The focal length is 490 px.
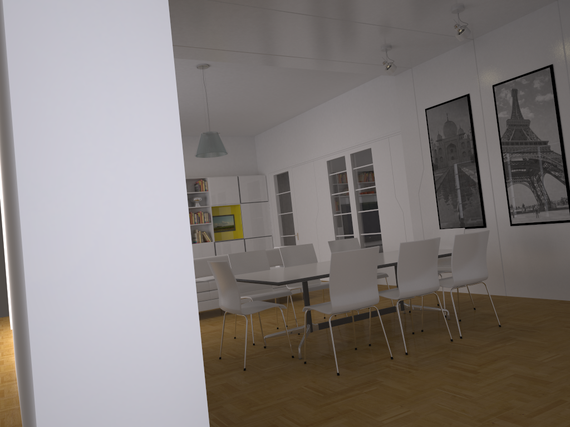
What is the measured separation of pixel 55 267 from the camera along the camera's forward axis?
116cm

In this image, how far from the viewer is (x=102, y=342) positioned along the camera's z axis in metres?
1.19

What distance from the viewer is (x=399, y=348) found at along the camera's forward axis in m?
4.30

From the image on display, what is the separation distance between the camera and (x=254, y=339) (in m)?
5.26

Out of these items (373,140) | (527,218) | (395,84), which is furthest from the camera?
(373,140)

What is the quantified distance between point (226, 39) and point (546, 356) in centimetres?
437

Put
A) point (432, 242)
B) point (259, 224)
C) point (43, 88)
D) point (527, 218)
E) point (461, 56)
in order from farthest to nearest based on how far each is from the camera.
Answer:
point (259, 224)
point (461, 56)
point (527, 218)
point (432, 242)
point (43, 88)

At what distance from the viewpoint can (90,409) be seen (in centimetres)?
117

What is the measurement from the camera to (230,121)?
34.0ft

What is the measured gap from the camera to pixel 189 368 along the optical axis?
1291 mm

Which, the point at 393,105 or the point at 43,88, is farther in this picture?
the point at 393,105

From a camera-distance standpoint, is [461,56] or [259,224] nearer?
[461,56]

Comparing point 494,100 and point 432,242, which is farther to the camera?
point 494,100

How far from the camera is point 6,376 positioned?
483cm

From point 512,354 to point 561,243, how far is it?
2.38m

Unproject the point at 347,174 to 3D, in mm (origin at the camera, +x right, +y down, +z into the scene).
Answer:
(1152, -526, 9163)

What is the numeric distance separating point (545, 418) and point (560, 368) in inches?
35.4

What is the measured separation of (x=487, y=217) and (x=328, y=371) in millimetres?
3602

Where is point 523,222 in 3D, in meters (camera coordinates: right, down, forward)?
(2.87, 0.23, 5.94)

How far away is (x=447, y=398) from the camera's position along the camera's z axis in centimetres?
305

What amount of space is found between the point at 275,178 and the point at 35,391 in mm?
10540

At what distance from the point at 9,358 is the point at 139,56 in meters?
5.58

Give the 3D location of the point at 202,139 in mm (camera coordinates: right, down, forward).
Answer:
(-1112, -853, 6639)
